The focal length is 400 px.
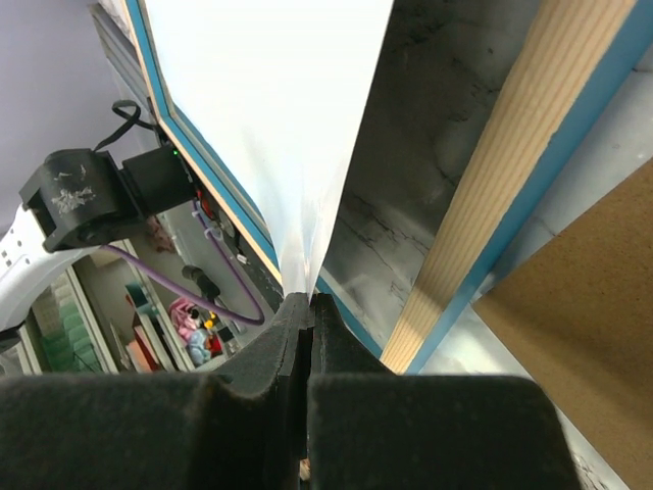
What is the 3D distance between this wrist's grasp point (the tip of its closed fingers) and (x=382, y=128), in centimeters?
7.0

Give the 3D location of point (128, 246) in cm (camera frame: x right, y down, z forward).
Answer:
(-121.5, -0.4, 240.5)

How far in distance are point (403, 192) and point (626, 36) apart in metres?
0.096

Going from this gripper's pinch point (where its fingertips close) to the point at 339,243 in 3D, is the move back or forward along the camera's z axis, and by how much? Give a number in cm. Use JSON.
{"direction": "forward", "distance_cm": 7.9}

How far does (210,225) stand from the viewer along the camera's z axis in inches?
19.19

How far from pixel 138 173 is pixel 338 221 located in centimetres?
26.1

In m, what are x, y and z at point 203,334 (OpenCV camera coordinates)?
(-0.645, 0.446, 2.050)

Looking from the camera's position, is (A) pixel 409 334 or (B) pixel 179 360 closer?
(A) pixel 409 334

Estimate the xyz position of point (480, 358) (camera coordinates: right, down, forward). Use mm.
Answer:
(63, 47, 168)

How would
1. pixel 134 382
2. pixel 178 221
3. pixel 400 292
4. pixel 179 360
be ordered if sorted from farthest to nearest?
pixel 179 360 > pixel 178 221 > pixel 400 292 > pixel 134 382

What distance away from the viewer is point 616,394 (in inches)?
4.48

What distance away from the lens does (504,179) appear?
0.306ft

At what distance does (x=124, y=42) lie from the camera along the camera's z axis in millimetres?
460

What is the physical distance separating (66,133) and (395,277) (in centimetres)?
63.6

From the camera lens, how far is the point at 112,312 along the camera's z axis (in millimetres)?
2228

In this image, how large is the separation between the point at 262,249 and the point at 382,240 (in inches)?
5.08

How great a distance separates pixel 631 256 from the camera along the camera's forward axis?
0.093m

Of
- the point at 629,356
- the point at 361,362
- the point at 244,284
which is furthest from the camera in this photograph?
the point at 244,284

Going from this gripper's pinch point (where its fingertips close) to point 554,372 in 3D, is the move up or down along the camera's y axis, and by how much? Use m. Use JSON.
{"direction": "down", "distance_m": 0.021}

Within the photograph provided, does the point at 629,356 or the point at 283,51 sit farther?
the point at 283,51

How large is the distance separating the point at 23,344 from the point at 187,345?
828mm

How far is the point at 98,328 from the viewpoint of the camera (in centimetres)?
208.2

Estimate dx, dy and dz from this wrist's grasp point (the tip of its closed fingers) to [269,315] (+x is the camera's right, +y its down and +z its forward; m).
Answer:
(-0.061, 0.058, 0.304)

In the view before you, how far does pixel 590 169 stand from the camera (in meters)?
0.096

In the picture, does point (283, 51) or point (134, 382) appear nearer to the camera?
point (134, 382)

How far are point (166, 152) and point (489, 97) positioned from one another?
36.4 centimetres

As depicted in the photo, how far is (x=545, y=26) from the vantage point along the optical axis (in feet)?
0.234
